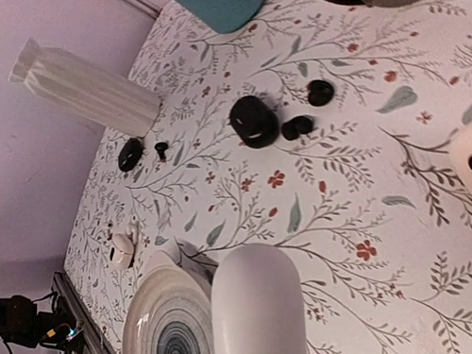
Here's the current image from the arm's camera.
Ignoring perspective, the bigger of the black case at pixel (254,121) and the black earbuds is the black case.
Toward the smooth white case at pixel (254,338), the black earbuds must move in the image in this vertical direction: down.
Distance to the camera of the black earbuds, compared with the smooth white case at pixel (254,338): farther.
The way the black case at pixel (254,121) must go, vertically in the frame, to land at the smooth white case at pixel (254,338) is down.
